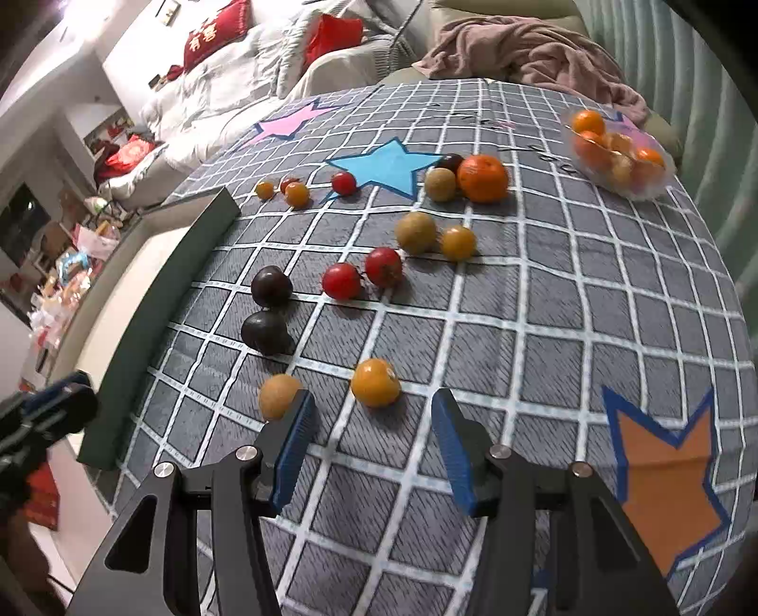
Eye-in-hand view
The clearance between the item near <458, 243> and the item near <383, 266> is 3 cm.
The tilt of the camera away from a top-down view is 36°.
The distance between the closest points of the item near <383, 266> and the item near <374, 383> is 5 cm.
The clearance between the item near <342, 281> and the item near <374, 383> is 5 cm.
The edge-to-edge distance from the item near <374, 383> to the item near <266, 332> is 5 cm.
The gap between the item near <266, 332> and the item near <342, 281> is 3 cm.
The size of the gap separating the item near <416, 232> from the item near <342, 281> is 3 cm.
